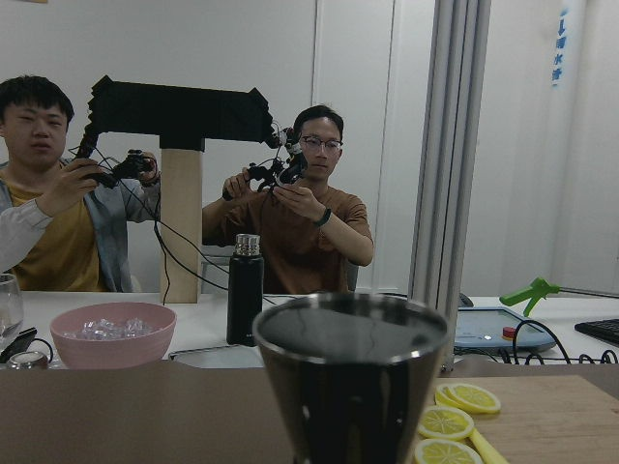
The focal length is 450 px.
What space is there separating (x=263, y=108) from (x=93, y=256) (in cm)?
71.2

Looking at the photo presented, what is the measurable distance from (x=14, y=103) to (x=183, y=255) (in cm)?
62.5

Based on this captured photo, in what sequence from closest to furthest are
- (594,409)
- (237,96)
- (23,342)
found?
(594,409)
(23,342)
(237,96)

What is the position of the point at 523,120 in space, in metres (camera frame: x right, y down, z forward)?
(1.258, -0.673, 2.647)

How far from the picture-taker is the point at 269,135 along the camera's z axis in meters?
1.152

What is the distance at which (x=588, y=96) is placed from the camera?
2.267m

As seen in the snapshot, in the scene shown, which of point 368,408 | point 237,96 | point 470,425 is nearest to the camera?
point 368,408

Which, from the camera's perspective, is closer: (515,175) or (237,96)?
(237,96)

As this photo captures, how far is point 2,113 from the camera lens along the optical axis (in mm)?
1218

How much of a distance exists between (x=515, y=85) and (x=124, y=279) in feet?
7.789

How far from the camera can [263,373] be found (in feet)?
1.892

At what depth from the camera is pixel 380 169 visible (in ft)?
8.353

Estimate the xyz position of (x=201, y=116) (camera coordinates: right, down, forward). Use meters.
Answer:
(-0.265, -0.289, 1.100)

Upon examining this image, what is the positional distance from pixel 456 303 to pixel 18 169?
4.217ft

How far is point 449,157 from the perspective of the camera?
0.563m

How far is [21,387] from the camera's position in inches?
20.03

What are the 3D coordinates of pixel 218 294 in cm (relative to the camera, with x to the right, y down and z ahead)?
(-25.8, 16.8, 126.5)

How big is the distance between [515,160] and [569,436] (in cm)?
252.2

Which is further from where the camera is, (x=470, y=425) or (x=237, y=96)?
(x=237, y=96)

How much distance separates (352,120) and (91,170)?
1.661m

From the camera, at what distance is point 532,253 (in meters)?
2.517

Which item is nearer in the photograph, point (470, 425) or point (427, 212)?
point (470, 425)

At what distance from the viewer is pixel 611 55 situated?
84.72 inches
